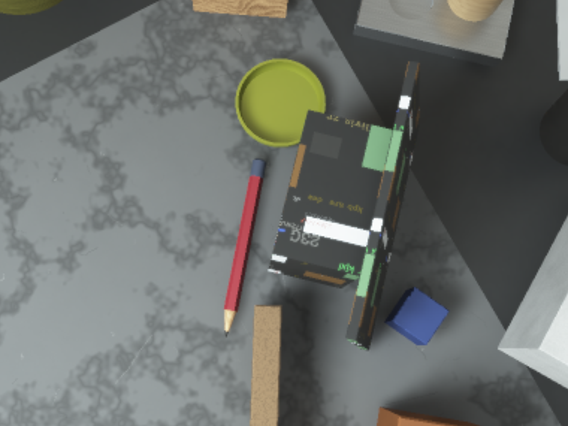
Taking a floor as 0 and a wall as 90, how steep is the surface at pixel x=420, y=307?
0 deg
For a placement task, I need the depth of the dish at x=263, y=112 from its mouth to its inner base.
0.8 centimetres
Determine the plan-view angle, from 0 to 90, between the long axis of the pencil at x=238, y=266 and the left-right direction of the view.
80 deg
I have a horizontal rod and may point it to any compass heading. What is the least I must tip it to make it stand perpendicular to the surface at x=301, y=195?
90 deg
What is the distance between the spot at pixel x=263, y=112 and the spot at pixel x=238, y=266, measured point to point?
10.3 centimetres
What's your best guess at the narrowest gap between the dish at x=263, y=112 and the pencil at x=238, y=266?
1.0 centimetres
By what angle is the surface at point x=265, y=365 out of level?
0 deg
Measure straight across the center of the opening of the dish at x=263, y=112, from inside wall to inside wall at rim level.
5.4 centimetres
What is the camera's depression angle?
78 deg
